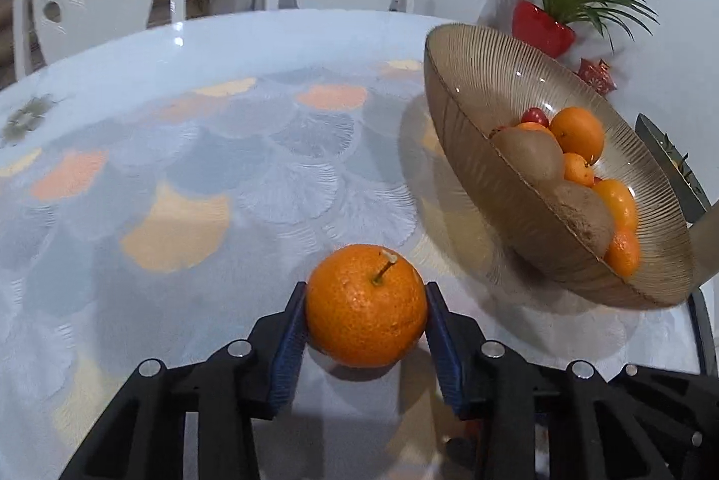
(1) Suppose the image were accidentally flipped left-to-right. On which side of centre would the beige bowl at pixel column 484, row 77 then be, right or left?
a. left
b. right
Solution: a. left
(2) Say the beige bowl at pixel column 484, row 77 is blown leftward. Does it drift toward the edge or the middle of the image?
a. the middle
b. the edge
Solution: a. the middle
